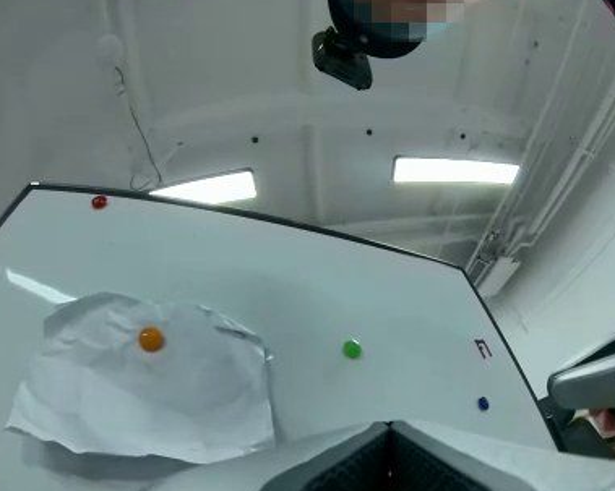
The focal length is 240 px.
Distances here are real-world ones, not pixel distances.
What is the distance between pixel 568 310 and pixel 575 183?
66.55 inches

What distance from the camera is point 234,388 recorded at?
0.274 metres

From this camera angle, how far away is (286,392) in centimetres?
29.0

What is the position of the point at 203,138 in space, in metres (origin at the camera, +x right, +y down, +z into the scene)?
(-1.011, -1.027, 2.366)

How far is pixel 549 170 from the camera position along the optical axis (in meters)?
2.117

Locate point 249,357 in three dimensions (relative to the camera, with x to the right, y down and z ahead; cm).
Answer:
(-8.2, 14.2, 30.6)

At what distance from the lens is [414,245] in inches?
124.02

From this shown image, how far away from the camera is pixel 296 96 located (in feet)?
7.232

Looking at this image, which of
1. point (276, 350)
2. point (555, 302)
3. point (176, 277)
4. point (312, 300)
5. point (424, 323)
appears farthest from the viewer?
point (555, 302)

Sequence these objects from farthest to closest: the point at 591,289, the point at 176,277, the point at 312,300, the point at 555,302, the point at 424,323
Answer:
the point at 555,302, the point at 591,289, the point at 424,323, the point at 312,300, the point at 176,277

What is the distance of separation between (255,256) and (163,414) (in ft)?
0.964

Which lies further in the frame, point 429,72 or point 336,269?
point 429,72

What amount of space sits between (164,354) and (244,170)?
5.221 feet

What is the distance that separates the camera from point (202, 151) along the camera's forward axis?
2.438 meters

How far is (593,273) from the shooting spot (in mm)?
1652

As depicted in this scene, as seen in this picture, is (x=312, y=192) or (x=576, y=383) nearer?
(x=576, y=383)

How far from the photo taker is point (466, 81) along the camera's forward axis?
2027mm

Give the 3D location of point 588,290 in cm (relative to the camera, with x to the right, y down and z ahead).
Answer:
(334.4, 38.6, 169.7)

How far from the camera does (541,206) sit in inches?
88.37

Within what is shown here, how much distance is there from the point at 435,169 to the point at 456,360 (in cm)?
173.2

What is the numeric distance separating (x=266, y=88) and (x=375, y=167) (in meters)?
1.354

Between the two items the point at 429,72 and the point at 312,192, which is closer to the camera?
the point at 429,72
